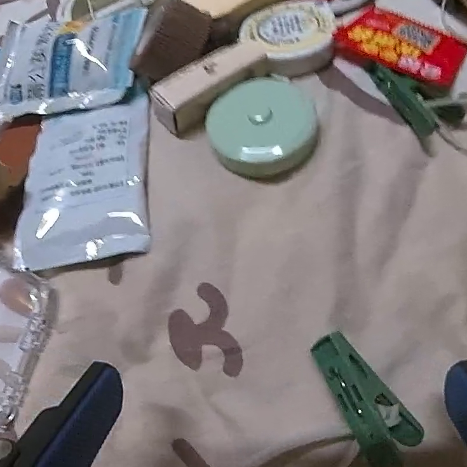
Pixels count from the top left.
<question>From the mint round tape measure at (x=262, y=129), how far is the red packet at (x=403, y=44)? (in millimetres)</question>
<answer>Around 83 millimetres, point to point.</answer>
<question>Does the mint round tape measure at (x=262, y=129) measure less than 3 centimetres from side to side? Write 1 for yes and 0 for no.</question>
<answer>0</answer>
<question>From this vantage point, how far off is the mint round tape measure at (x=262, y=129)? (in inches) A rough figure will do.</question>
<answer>6 inches from the camera.</answer>
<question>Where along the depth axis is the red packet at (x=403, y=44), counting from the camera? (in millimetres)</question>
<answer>The camera is 161 millimetres from the red packet at (x=403, y=44).</answer>
